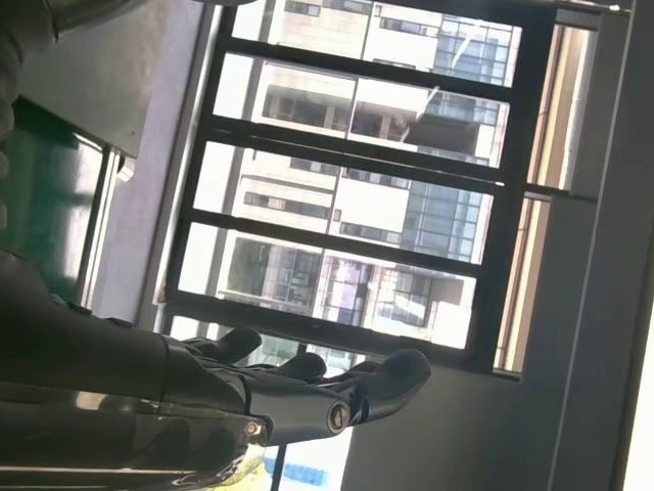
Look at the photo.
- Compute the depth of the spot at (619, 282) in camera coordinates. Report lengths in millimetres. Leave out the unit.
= 2280
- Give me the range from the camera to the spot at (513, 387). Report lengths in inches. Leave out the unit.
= 97.4
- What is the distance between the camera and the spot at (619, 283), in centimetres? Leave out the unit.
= 228.0
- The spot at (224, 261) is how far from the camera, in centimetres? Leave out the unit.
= 281.5
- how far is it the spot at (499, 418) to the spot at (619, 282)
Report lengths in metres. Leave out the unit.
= 0.955
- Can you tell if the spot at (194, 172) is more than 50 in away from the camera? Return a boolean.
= True
